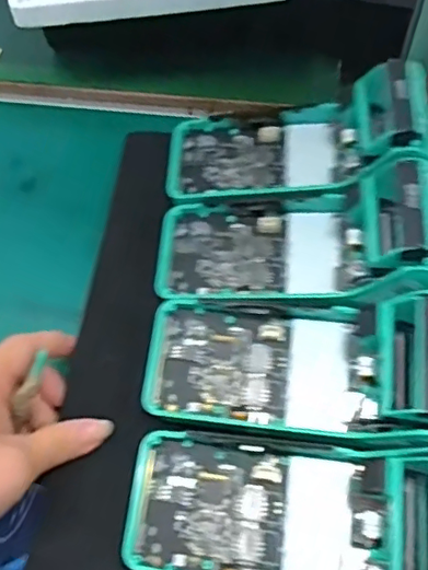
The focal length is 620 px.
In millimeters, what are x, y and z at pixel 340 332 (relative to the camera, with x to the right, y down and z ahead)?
(74, 28, 367)

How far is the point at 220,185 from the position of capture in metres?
0.439

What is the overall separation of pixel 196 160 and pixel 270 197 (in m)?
0.068

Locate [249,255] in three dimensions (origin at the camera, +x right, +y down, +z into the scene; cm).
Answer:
(2.3, -2.0, 40.9)

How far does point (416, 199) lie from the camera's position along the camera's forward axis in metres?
0.352

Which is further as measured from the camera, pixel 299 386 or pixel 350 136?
pixel 350 136

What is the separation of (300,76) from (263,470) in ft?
1.161

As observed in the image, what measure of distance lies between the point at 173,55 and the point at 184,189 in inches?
6.99

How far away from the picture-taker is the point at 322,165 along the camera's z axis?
439 millimetres

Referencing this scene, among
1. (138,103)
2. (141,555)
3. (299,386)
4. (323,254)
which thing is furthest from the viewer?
(138,103)

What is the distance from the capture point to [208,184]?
0.441 meters

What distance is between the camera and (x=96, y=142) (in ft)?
1.612

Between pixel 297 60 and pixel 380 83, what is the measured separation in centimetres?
15.9

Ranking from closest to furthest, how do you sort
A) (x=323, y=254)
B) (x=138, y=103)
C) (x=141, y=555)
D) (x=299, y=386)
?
(x=141, y=555) → (x=299, y=386) → (x=323, y=254) → (x=138, y=103)

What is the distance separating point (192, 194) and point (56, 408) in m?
0.171

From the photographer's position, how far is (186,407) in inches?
14.28

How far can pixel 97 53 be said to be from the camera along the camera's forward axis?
54.1cm

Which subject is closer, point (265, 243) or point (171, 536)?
point (171, 536)

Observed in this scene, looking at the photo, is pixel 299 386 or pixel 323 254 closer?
pixel 299 386

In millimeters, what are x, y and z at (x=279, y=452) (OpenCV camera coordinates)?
(36, 93, 346)

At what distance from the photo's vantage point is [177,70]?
55.5 cm

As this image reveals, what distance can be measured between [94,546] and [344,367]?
17.3cm

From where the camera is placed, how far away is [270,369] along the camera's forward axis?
0.367m
